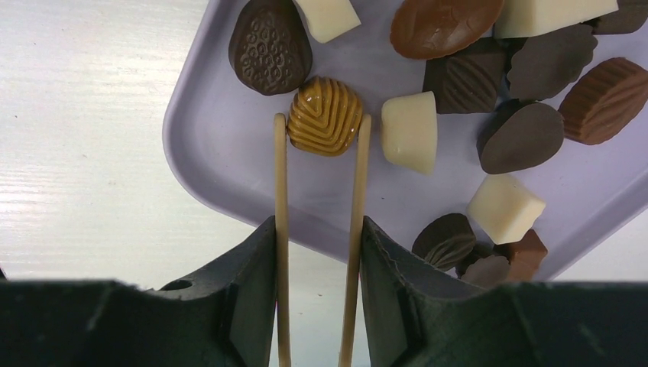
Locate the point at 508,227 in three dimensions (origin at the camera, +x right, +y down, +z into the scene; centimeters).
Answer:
(8.5, 1.9, 14.9)

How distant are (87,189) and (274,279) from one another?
10.3 centimetres

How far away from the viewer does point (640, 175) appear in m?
0.169

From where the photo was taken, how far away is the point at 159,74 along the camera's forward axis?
0.416 feet

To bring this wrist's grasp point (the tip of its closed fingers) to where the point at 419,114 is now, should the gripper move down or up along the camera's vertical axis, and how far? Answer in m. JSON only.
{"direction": "up", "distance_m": 0.043}

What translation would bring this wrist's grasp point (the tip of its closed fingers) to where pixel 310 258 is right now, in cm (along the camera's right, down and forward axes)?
(-0.5, 2.4, 3.5)

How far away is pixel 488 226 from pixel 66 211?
20.3 cm

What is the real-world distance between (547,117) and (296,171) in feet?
0.344

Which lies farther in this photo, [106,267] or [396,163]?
[106,267]

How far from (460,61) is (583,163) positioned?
98mm

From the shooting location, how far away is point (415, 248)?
0.181 m

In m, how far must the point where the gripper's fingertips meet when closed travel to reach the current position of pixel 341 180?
0.023

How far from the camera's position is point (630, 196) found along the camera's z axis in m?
0.172

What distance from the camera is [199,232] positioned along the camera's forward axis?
0.169 m

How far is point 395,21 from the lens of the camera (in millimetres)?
109

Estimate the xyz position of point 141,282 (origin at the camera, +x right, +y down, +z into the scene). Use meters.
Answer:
(-0.102, 0.055, 0.185)

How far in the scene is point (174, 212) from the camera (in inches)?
6.37

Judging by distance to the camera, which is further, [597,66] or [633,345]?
[597,66]

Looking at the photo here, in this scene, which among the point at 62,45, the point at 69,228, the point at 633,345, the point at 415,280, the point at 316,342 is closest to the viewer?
the point at 633,345

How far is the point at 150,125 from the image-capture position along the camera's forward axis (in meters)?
0.137

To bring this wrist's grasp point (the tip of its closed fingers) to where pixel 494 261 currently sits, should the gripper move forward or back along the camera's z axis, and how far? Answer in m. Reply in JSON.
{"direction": "forward", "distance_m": 0.022}

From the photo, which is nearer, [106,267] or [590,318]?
[590,318]

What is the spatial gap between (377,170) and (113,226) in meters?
0.133

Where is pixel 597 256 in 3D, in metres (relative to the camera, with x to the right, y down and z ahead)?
(0.171, 0.045, 0.204)

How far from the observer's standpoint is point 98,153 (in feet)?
0.467

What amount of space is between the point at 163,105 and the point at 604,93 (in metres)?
0.177

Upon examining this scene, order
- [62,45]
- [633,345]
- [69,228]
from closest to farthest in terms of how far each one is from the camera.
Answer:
[633,345] < [62,45] < [69,228]
